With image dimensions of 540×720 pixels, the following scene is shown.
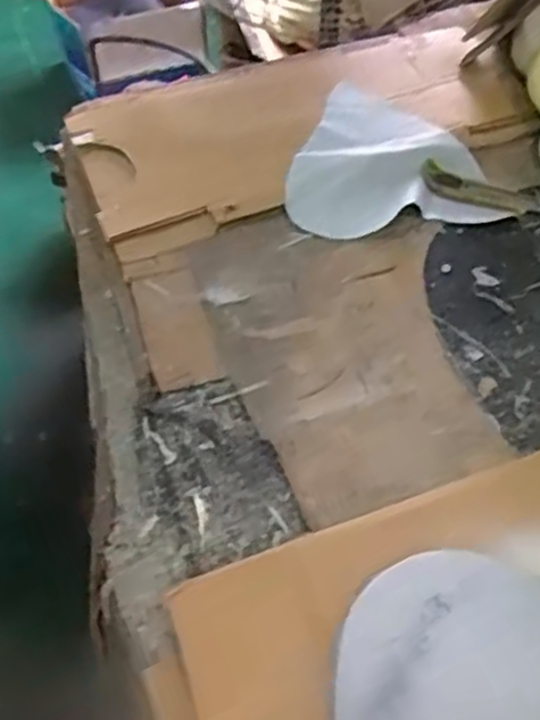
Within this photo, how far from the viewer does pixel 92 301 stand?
0.95m

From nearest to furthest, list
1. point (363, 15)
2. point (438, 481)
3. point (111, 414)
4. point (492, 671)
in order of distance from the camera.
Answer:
point (492, 671) < point (438, 481) < point (111, 414) < point (363, 15)

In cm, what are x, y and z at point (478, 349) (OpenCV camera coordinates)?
(22.7, -1.1, 85.7)

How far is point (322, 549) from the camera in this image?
0.72m

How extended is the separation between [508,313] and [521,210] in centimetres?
15.6

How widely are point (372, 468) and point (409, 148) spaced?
44.7cm

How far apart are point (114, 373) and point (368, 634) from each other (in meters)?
0.40

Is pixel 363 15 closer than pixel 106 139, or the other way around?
pixel 106 139

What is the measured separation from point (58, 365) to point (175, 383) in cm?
107.8

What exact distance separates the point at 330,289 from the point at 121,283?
0.806ft

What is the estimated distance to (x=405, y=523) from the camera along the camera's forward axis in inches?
28.62

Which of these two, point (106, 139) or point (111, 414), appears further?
point (106, 139)

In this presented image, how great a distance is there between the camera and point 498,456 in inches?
30.78

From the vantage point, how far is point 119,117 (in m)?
1.08

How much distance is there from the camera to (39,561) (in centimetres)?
172.7

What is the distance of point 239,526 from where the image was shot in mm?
756

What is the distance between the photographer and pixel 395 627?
0.67 meters

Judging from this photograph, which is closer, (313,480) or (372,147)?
(313,480)

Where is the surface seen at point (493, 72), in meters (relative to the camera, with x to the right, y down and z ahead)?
(0.325, -0.417, 1.128)

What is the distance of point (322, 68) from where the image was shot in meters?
1.11

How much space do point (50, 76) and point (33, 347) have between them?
1.09 meters

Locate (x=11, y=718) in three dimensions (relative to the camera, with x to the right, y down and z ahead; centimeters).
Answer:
(-37.4, 52.2, 121.4)

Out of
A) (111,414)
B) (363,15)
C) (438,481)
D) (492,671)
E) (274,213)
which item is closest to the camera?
(492,671)
